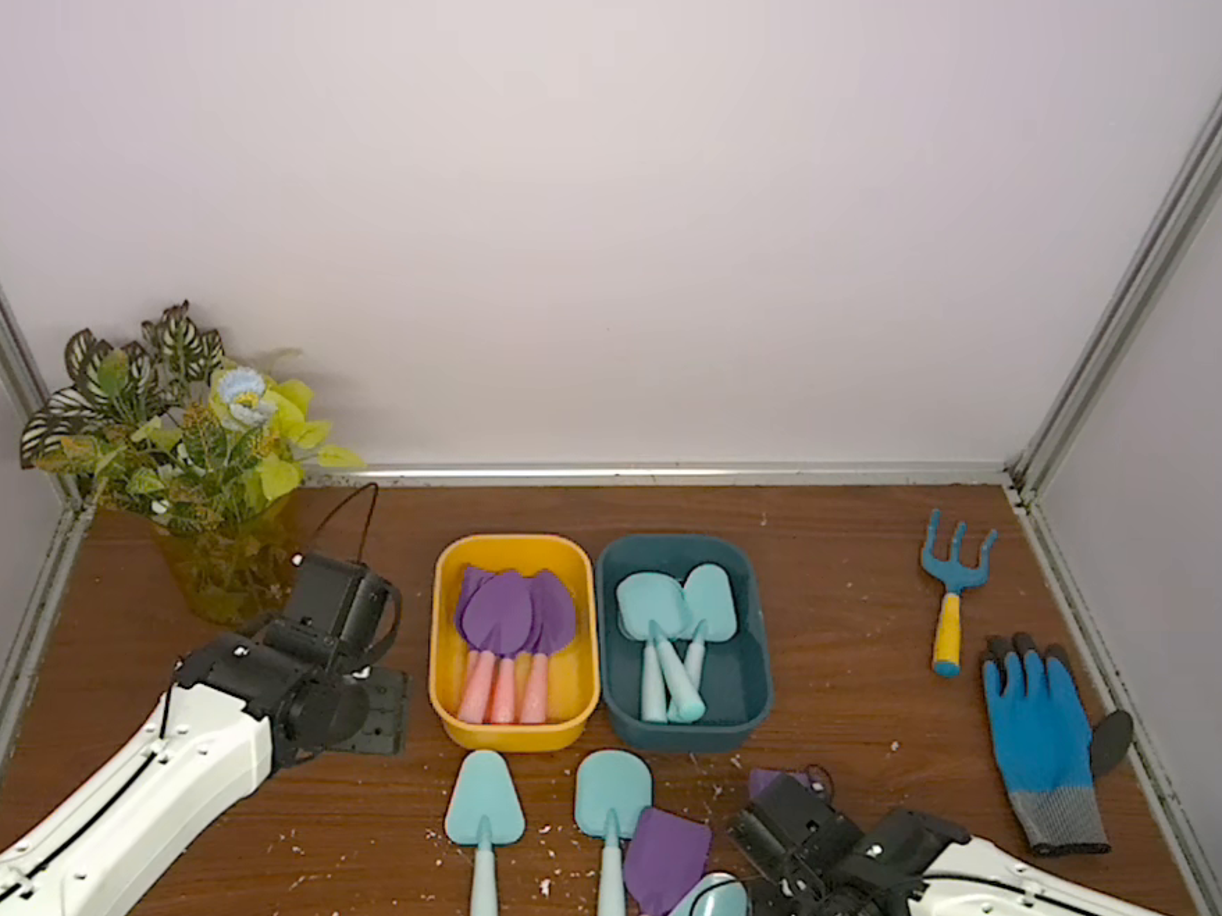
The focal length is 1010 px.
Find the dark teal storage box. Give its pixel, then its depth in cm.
(740, 685), 102.7 cm
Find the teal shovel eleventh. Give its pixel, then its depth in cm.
(708, 590), 108.9 cm
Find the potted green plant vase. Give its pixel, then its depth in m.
(217, 456), 0.990 m
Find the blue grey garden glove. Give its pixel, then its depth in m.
(1054, 752), 0.979 m
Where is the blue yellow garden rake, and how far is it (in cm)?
(954, 574), 112.7 cm
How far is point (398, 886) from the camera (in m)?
0.906
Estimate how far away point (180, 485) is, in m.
0.943
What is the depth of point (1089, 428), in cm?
116.0
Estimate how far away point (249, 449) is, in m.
0.918
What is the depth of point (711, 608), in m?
1.080
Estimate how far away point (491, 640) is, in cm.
105.2
